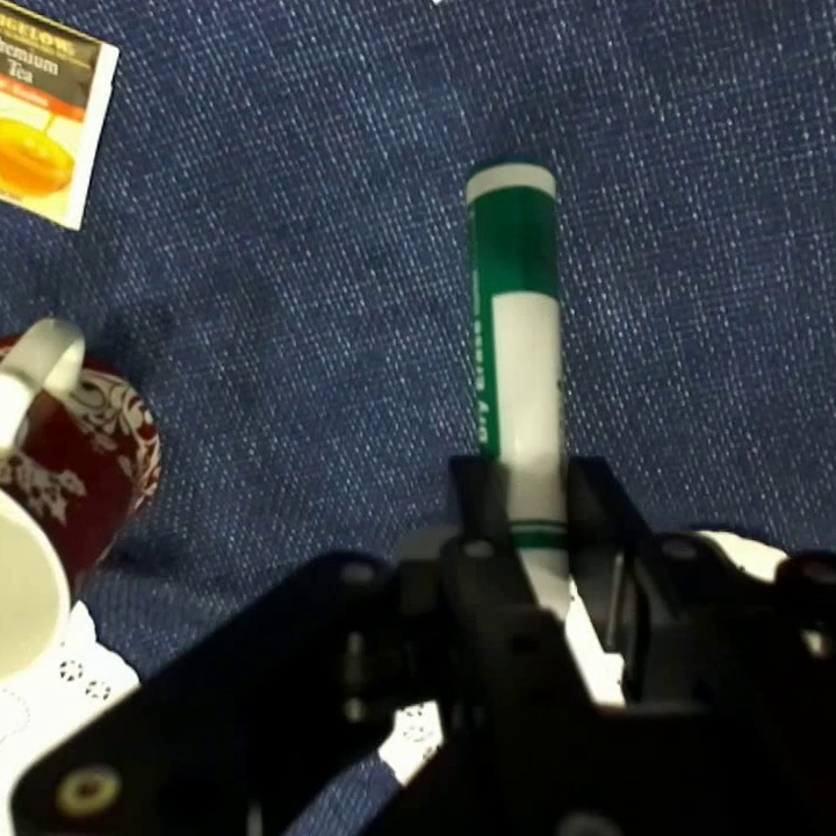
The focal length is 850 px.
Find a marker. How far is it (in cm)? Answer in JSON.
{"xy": [511, 187], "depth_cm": 18.3}
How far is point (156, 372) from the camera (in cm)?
32.5
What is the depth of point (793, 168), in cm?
27.6
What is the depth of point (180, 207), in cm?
29.6
